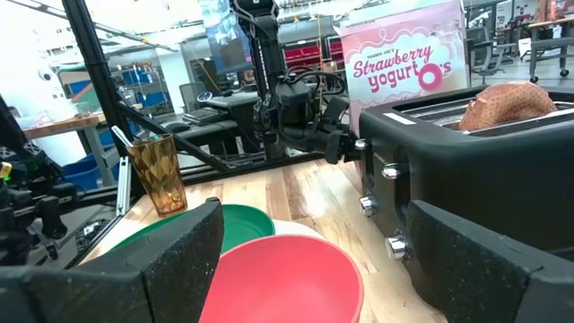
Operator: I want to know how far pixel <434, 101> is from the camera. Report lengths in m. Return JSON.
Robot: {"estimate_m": 0.399}
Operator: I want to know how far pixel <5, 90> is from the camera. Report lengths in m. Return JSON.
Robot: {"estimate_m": 3.055}
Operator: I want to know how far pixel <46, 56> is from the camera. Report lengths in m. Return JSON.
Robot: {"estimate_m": 3.404}
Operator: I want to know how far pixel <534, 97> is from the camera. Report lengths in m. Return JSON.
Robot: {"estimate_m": 0.272}
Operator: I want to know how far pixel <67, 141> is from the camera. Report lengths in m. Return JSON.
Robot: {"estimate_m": 3.008}
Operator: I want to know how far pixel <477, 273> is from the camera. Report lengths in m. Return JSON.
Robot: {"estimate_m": 0.072}
